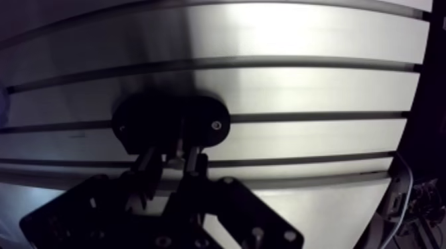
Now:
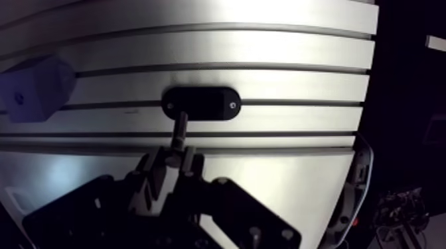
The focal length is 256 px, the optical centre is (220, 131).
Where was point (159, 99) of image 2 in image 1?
[109, 117]
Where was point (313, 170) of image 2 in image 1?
[334, 205]
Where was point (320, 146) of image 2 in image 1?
[346, 173]
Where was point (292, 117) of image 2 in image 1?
[307, 138]
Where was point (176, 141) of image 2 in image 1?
moved
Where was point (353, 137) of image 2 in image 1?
[390, 158]
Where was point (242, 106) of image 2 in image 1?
[232, 125]
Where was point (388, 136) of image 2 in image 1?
hidden
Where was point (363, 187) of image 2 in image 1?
[396, 220]
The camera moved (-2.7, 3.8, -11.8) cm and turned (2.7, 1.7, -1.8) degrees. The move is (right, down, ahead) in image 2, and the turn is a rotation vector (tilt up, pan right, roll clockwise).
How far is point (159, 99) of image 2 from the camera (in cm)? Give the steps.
Same point in image 1: (109, 117)
Lens distortion: too large to triangulate
Depth ≈ 33.4 cm
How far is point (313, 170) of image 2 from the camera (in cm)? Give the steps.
Same point in image 1: (334, 205)
Lens distortion: too large to triangulate
Depth ≈ 37.7 cm
